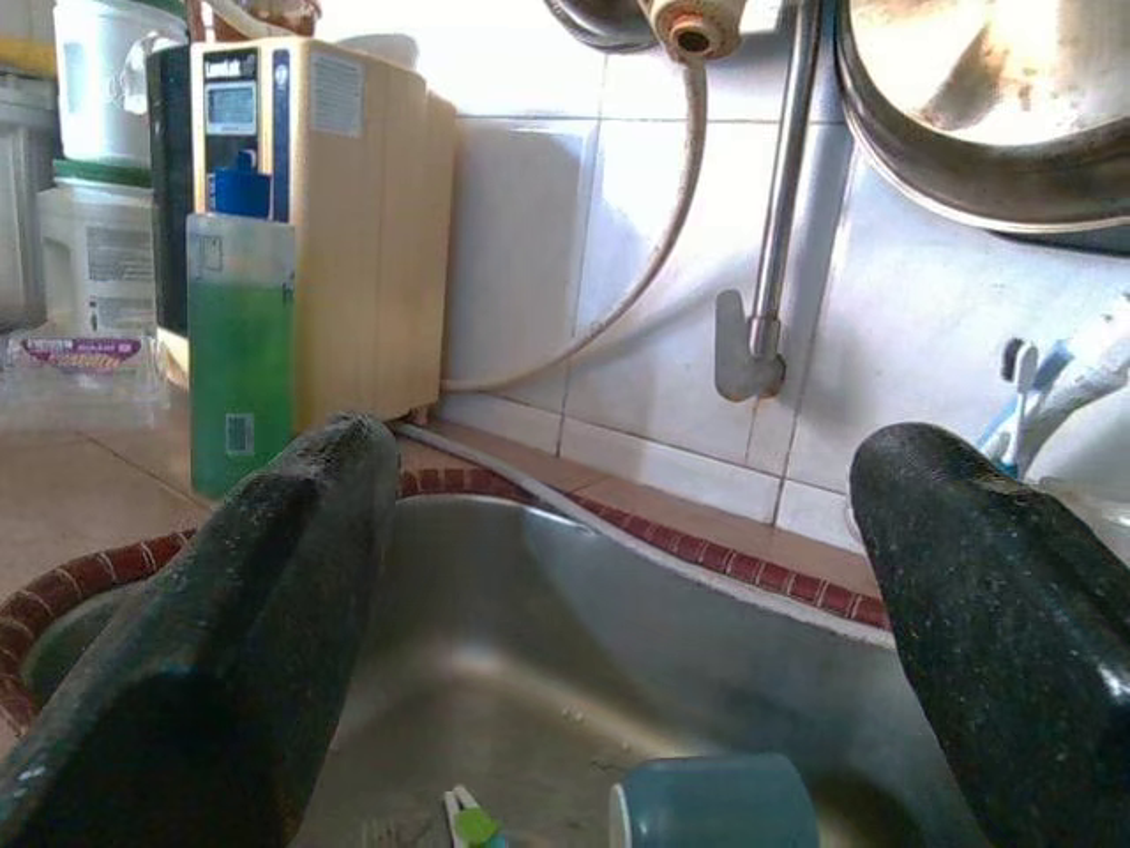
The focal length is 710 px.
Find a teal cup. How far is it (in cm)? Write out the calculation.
Position in the image: (714, 810)
Edges: (610, 800), (811, 800)
Apparent size = 811 − 610 = 201 px
True size ≈ 10.6 cm
Depth = focal length × true size ÷ apparent size = 710 × 10.6 ÷ 201 = 37.4 cm
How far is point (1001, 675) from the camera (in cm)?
6.9
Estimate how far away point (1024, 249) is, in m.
0.416
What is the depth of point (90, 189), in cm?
65.5
